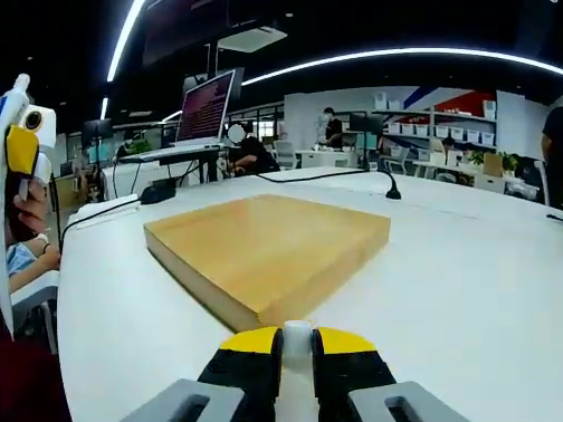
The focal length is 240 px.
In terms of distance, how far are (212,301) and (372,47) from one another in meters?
4.381

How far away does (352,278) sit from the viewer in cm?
19.3

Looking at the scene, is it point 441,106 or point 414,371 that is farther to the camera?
point 441,106

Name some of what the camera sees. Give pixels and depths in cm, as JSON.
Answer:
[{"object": "wooden board", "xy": [268, 251], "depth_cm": 18.6}, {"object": "small white cap", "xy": [296, 339], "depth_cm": 10.6}]

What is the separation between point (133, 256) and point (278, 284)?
0.200 metres

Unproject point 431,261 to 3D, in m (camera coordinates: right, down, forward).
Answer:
(0.158, 0.053, 0.209)

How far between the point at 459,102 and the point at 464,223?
5.282 metres

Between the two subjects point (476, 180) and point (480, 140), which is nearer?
point (476, 180)

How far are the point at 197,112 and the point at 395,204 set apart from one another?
717 mm

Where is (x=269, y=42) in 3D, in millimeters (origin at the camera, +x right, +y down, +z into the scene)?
(-231, -2622, 2997)

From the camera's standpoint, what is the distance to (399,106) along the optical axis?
4.524 metres

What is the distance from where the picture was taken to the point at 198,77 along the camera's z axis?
1799 mm

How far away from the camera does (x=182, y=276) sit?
0.180 m

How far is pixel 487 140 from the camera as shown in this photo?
3.174m

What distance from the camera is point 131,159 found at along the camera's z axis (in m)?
0.563

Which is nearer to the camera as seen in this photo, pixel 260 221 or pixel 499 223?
pixel 260 221

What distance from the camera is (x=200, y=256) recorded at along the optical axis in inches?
6.98

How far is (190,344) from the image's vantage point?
120mm
